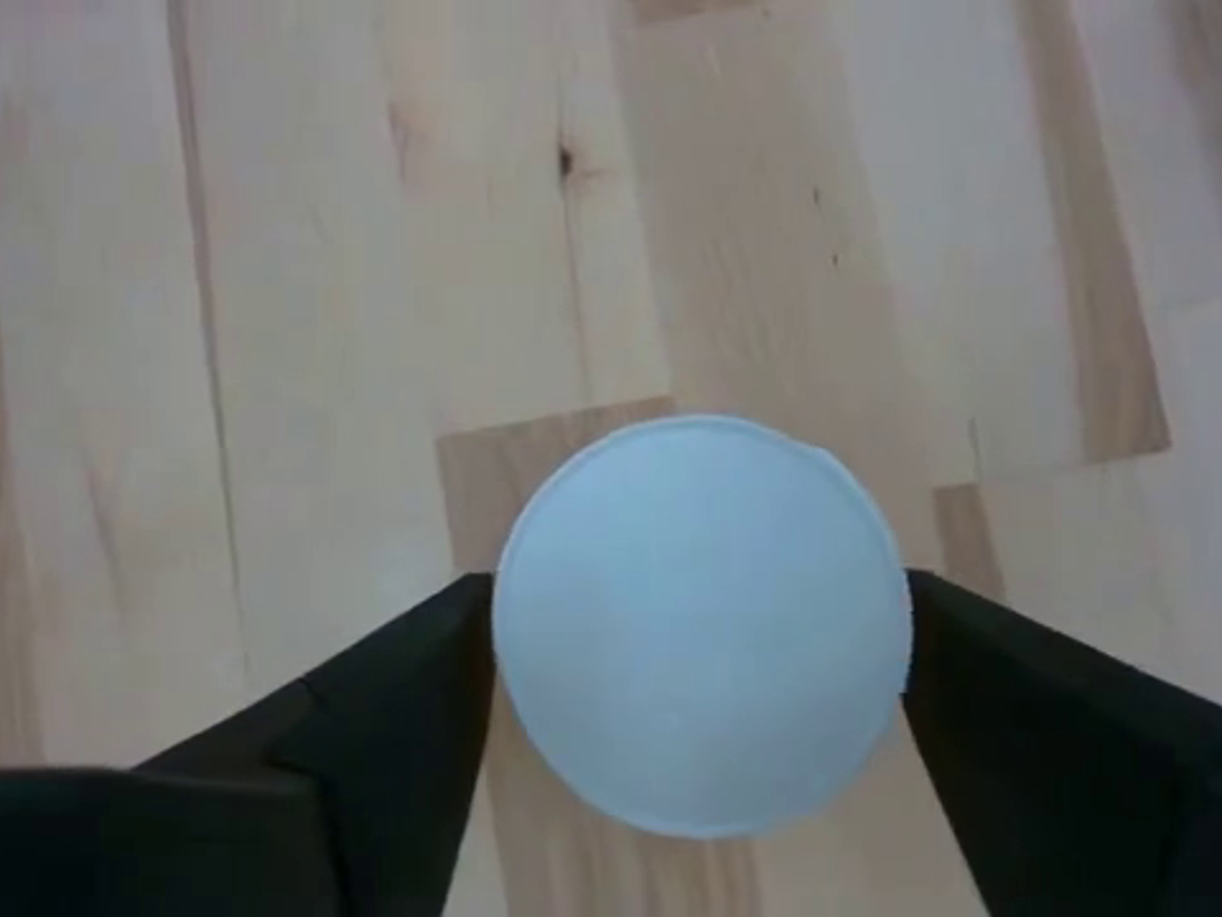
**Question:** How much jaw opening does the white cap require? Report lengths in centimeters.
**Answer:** about 4.4 centimeters

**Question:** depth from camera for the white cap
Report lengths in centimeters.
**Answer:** about 8.7 centimeters

